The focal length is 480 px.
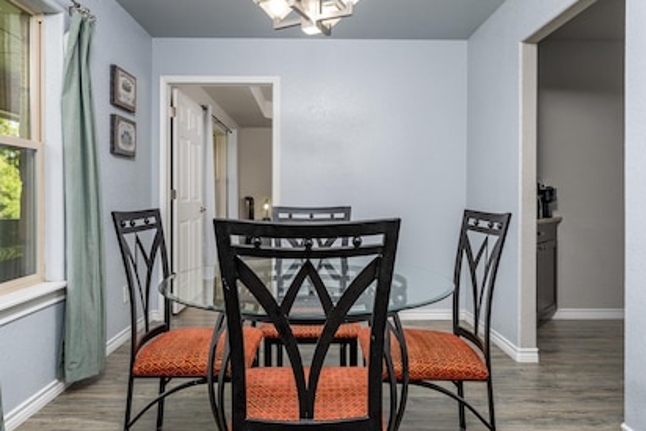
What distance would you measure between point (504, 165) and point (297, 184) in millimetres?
1630

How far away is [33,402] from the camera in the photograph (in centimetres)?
229

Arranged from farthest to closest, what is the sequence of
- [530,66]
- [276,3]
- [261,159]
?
[261,159], [530,66], [276,3]

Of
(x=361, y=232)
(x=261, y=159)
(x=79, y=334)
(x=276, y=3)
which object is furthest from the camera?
(x=261, y=159)

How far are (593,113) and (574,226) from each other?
3.16 ft

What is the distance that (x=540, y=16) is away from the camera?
2726mm

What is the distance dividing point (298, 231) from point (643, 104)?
1651 millimetres

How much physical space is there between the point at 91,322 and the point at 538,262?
308 cm

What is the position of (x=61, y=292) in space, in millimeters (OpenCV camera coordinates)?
(-1370, 399, 2487)

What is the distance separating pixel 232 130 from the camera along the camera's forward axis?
743cm

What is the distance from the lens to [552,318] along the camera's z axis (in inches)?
162

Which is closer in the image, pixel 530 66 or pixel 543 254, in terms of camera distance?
pixel 530 66

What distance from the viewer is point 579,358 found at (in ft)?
10.4

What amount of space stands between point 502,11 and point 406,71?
35.7 inches

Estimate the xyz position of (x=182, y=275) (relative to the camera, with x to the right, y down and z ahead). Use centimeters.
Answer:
(-67, 28, 225)

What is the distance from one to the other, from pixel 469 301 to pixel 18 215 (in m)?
3.24

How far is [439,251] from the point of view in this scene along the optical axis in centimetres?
405

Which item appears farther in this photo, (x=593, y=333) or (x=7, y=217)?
(x=593, y=333)

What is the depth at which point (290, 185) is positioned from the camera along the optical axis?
3992 mm

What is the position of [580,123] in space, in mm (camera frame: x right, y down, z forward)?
(2169, -787, 4022)

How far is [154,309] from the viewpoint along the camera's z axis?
390 cm

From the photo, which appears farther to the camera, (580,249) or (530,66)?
(580,249)

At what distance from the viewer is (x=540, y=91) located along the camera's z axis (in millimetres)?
4003
